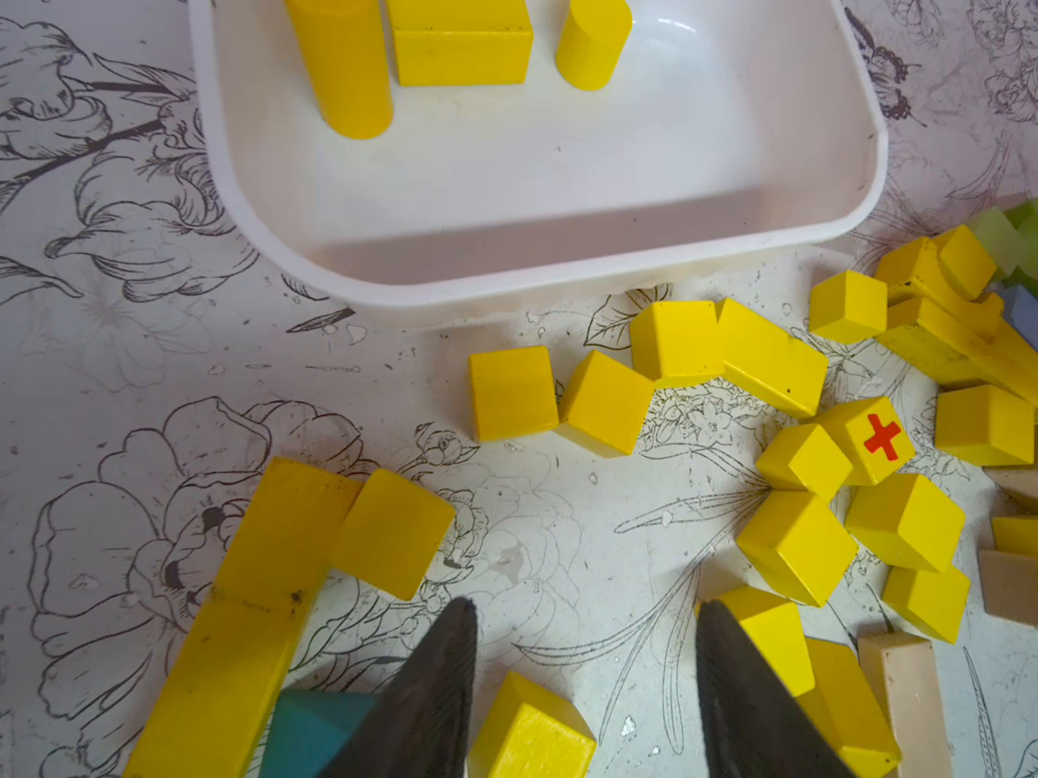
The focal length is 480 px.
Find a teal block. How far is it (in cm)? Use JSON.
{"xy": [305, 730], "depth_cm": 15.0}
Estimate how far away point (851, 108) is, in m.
0.212
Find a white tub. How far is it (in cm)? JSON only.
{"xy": [521, 282], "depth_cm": 14.5}
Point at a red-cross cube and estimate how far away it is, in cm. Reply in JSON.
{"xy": [872, 439], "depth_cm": 21.4}
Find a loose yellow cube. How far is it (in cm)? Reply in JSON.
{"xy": [529, 740], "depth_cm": 15.3}
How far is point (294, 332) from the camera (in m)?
0.187
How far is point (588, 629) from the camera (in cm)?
19.3
